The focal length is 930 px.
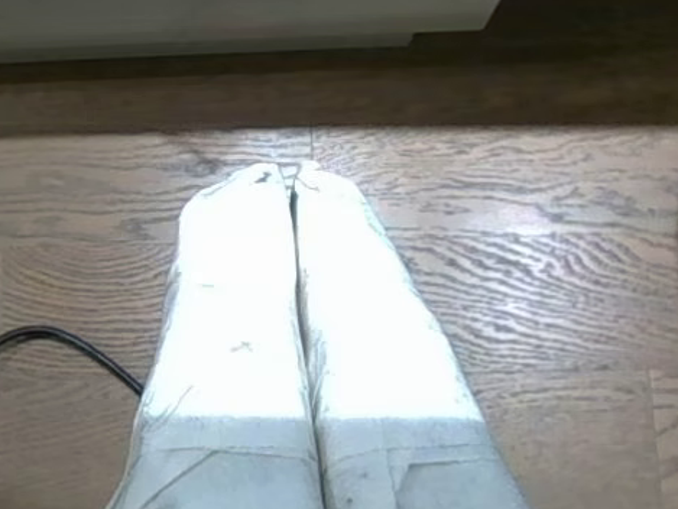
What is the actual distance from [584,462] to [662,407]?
0.09 m

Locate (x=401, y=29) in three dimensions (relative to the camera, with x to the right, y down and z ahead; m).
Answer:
(0.051, -0.198, 0.834)

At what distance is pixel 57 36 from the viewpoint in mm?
794

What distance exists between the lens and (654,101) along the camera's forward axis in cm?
95.4

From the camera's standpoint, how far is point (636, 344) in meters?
0.91

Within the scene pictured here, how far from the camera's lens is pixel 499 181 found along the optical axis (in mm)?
925

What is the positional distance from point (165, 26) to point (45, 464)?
16.32 inches

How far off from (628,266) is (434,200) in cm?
19.0

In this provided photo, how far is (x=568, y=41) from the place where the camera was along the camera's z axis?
37.70 inches

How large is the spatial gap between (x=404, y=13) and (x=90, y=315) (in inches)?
15.63

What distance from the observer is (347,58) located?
3.062 feet

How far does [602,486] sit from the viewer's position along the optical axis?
88.1cm

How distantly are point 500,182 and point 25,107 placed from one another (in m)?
0.47

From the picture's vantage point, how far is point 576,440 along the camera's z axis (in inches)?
34.89

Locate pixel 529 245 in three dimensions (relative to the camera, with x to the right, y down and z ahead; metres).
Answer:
(0.175, -0.009, 0.916)

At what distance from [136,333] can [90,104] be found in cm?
23.4

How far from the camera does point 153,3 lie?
747mm

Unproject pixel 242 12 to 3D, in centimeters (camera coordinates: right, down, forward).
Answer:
(-8.3, -20.2, 77.1)
